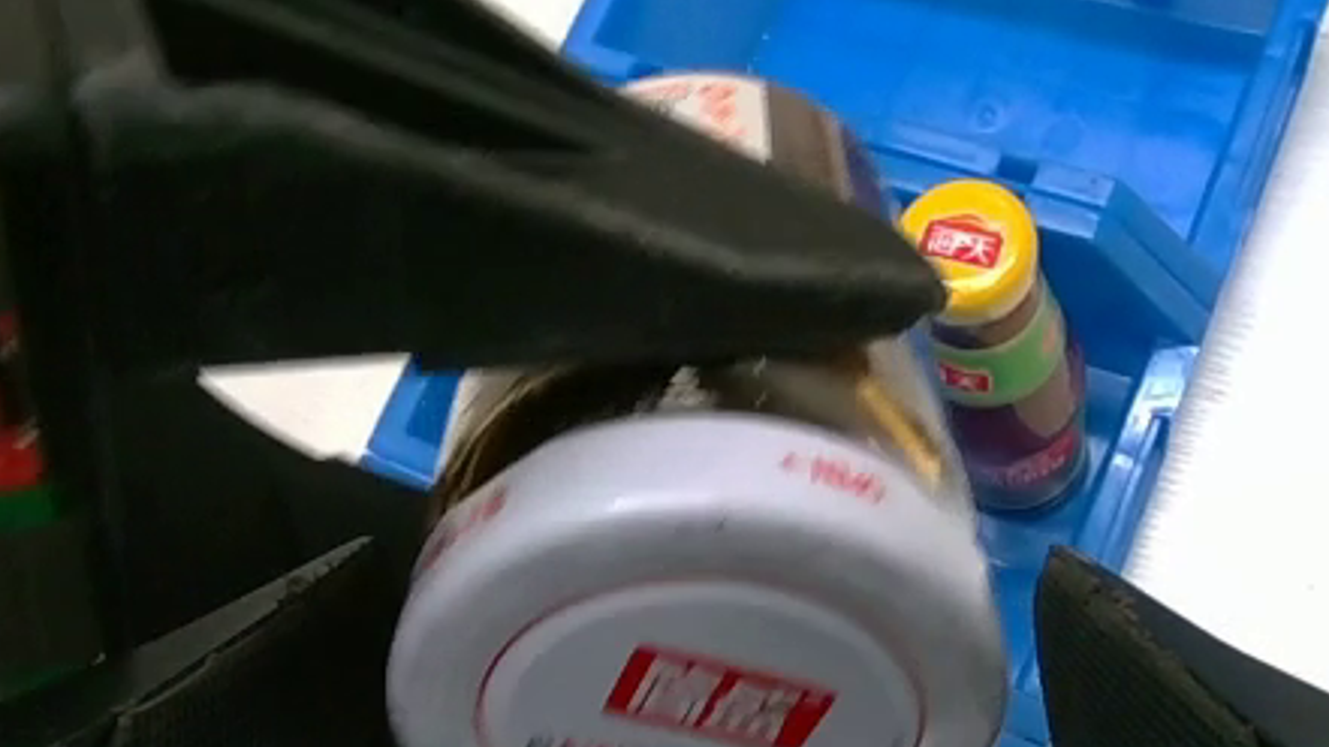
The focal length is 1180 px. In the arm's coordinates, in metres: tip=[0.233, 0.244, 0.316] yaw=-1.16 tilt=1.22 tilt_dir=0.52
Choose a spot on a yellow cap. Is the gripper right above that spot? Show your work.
Yellow cap: pixel (971, 227)
Where the gripper would land: (710, 574)
Gap right in the picture ≈ 0.024 m
Gap up in the picture ≈ 0.101 m
Picture right, in the arm's axes = (cos(yaw), sin(yaw)) = (cos(-1.16), sin(-1.16)) = (0.399, -0.917)
Picture up, in the arm's axes = (-sin(yaw), cos(yaw)) = (0.917, 0.399)
Move = gap right · picture right + gap up · picture up = 0.024 · (0.399, -0.917) + 0.101 · (0.917, 0.399) = (0.102, 0.018) m
Target = tip + move = (0.233, 0.244) + (0.102, 0.018) = (0.335, 0.262) m
Length of the move = √(0.102² + 0.018²) = 0.104 m
Lined up (within 0.02 m)? 0.104 ≥ 0.02, so no
